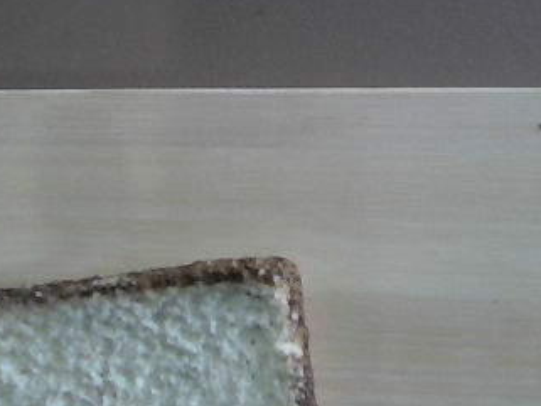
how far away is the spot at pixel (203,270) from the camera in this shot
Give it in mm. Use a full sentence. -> From the viewpoint of this photo, the spot at pixel (203,270) is 206 mm away.
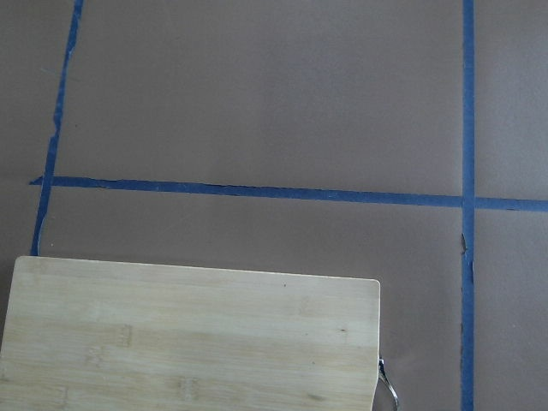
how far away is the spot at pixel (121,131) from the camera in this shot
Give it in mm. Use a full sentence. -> From the viewpoint of this photo, the spot at pixel (121,131) is 399 mm away.
